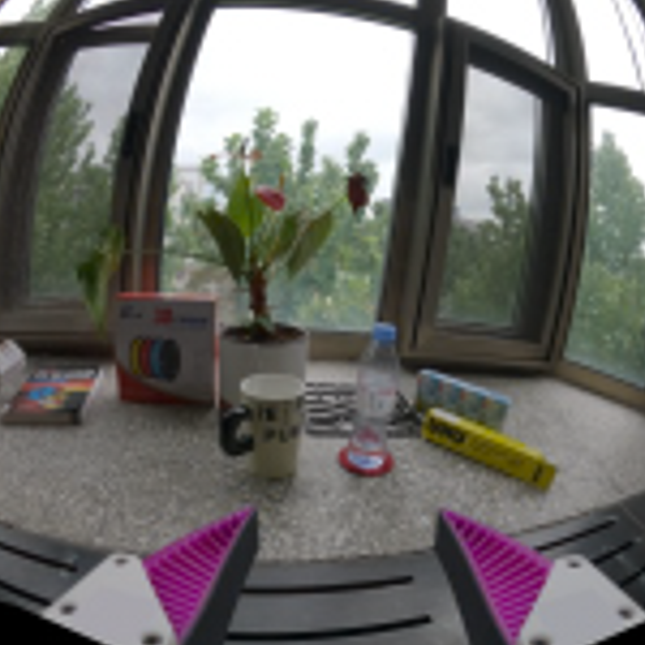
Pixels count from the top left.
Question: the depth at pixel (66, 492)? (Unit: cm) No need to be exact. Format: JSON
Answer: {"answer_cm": 38}

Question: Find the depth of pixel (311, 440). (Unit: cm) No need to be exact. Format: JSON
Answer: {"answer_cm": 62}

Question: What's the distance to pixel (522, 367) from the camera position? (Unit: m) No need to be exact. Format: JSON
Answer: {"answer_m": 1.14}

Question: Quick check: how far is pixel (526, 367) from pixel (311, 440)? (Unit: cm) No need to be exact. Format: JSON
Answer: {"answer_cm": 89}

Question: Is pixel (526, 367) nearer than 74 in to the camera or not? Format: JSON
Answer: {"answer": true}

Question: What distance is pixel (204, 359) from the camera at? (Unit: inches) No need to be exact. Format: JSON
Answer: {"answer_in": 27}

